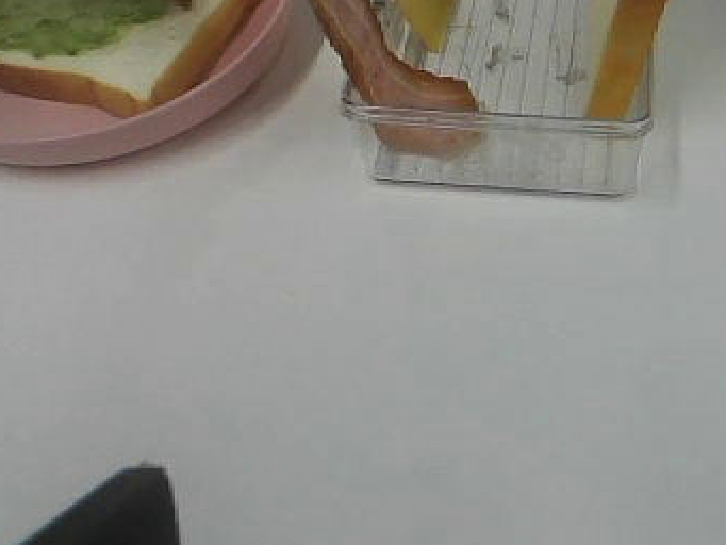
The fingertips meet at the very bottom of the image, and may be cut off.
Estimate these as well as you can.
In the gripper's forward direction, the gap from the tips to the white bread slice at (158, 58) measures 40.7 centimeters.
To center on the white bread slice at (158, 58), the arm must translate left.
